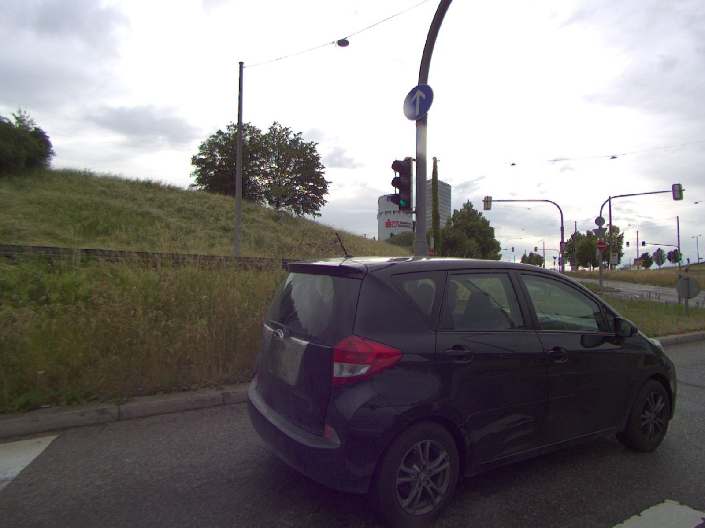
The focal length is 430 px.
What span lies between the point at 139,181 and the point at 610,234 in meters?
72.4

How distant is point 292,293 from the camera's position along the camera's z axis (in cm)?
237

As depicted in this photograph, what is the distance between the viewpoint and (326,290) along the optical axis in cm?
240

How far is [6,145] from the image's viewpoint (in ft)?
82.8

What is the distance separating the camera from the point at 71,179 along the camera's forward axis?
93.0 feet

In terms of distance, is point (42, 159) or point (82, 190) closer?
point (82, 190)

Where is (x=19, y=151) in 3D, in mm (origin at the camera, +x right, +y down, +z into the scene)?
(-21214, -6905, 26505)

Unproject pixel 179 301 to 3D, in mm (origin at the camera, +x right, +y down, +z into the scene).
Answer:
(-2498, 526, 6144)

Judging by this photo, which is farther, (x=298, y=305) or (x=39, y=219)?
(x=39, y=219)

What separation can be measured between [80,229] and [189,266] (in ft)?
56.7

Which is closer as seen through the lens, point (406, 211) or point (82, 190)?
point (406, 211)

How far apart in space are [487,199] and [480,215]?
49.4 meters

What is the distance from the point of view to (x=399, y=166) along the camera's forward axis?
23.6ft

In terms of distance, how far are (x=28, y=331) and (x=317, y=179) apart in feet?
129

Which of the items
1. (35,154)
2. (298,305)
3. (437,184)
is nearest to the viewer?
(298,305)

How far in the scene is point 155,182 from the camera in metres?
34.4

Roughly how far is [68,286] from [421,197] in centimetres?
540

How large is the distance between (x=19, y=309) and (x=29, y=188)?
25.0 metres

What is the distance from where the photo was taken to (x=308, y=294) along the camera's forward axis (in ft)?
7.87

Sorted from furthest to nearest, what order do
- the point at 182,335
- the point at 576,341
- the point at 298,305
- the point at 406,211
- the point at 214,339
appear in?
the point at 406,211 > the point at 214,339 > the point at 182,335 > the point at 576,341 > the point at 298,305

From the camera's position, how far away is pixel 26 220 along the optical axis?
19.4 m

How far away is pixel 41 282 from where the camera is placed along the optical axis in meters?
5.54

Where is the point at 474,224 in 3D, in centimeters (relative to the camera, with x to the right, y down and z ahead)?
(1856, -582, 6723)
